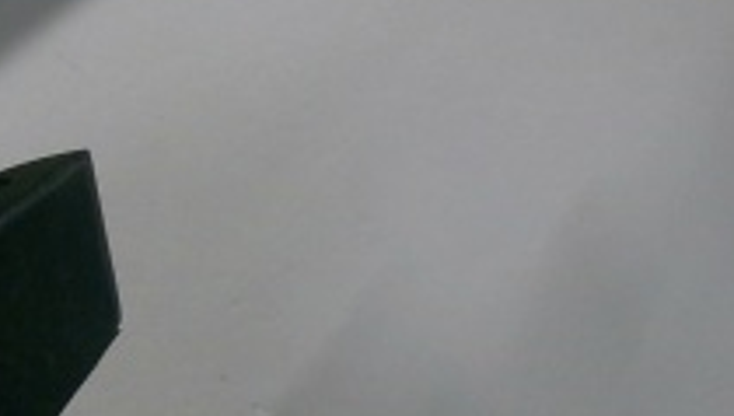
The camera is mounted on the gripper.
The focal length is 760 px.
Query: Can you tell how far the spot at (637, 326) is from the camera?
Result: Around 14.2 cm.
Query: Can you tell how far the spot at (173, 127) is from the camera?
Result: Around 17.3 cm.
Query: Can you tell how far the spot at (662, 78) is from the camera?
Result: Around 17.3 cm.
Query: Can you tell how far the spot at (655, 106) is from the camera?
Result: Around 16.9 cm.
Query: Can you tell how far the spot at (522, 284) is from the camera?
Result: Around 14.8 cm.
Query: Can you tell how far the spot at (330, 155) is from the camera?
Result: Around 16.7 cm.
